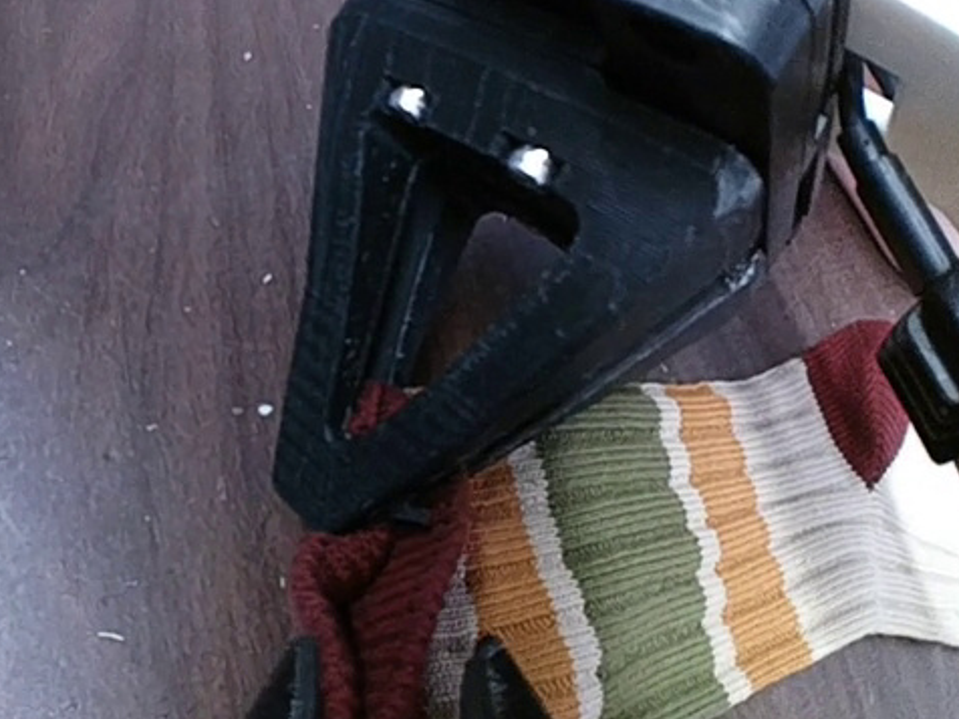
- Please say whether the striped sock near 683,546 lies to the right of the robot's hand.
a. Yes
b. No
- a.
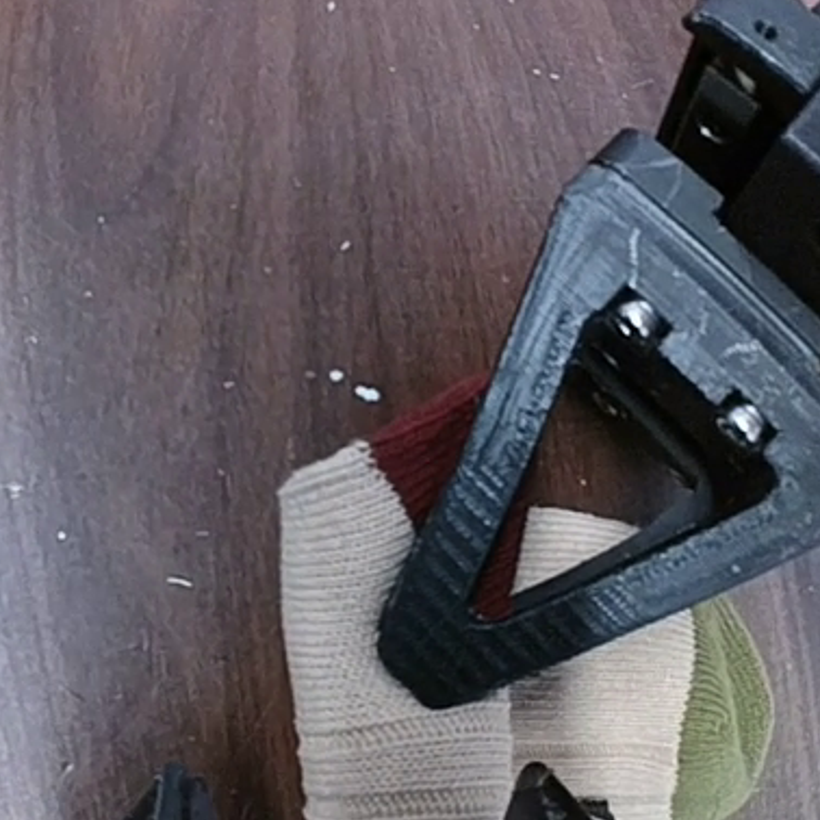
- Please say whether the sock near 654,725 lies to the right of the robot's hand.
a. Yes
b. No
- a.
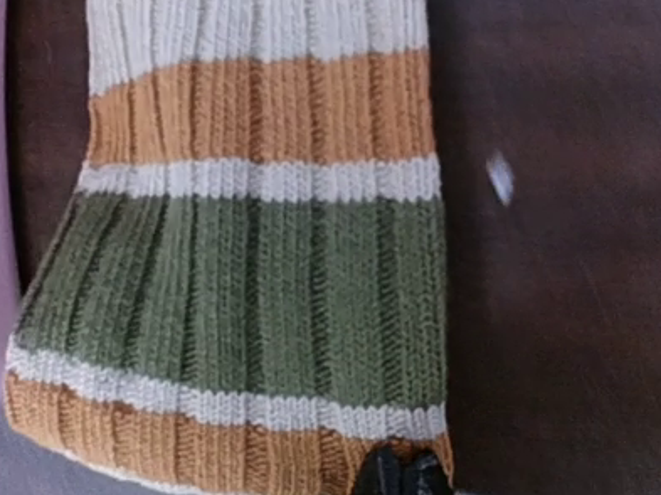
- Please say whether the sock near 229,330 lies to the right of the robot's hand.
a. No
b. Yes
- a.
